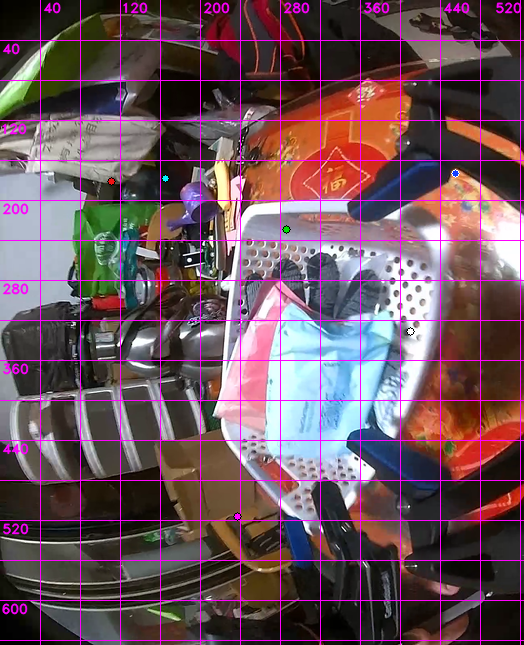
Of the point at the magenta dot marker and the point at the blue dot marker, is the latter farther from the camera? No
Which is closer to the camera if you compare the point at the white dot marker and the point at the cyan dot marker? point at the white dot marker
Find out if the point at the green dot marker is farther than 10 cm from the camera Yes
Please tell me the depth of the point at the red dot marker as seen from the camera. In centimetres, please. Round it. 50
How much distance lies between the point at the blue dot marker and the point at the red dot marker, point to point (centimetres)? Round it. 79
